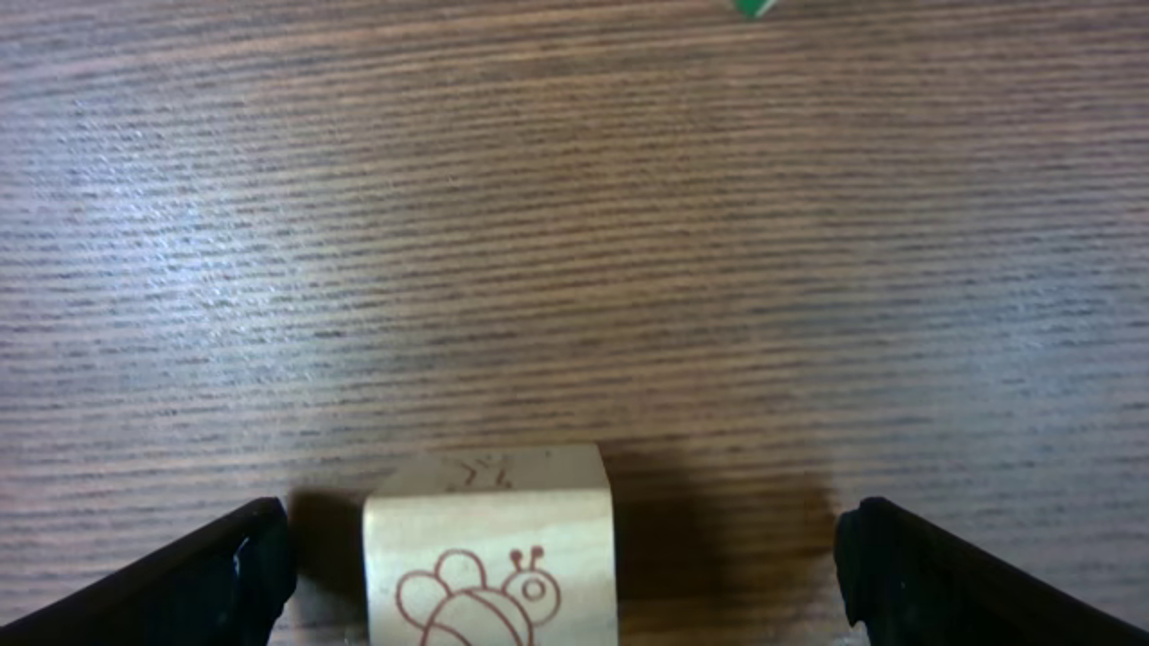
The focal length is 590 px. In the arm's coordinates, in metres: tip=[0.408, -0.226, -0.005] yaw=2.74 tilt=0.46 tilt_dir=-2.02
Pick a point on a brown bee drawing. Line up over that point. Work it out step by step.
Brown bee drawing: at (469, 612)
Spot straight below the gripper: (570, 530)
Offset right in the image ≈ -0.013 m
Offset up in the image ≈ -0.001 m
Image right, in the arm's axes = (cos(yaw), sin(yaw)) = (cos(2.74), sin(2.74)) = (-0.920, 0.391)
Image up, in the arm's axes = (-sin(yaw), cos(yaw)) = (-0.391, -0.920)
Move = offset right · image right + offset up · image up = -0.013 · (-0.920, 0.391) + (-0.001) · (-0.391, -0.920) = (0.012, -0.004) m
Target = tip + move = (0.408, -0.226) + (0.012, -0.004) = (0.420, -0.230) m
Distance to move = √(0.012² + (-0.004)²) = 0.013 m
Lined up before moving (within 0.02 m)? 0.013 < 0.02, so yes
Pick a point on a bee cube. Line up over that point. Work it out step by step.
Bee cube: at (489, 526)
Spot straight below the gripper: (570, 530)
Offset right in the image ≈ -0.010 m
Offset up in the image ≈ 0.010 m
Image right, in the arm's axes = (cos(yaw), sin(yaw)) = (cos(2.74), sin(2.74)) = (-0.920, 0.391)
Image up, in the arm's axes = (-sin(yaw), cos(yaw)) = (-0.391, -0.920)
Move = offset right · image right + offset up · image up = -0.010 · (-0.920, 0.391) + 0.010 · (-0.391, -0.920) = (0.005, -0.013) m
Target = tip + move = (0.408, -0.226) + (0.005, -0.013) = (0.413, -0.239) m
Distance to move = √(0.005² + (-0.013)²) = 0.014 m
Lined up before moving (within 0.02 m)? 0.014 < 0.02, so yes
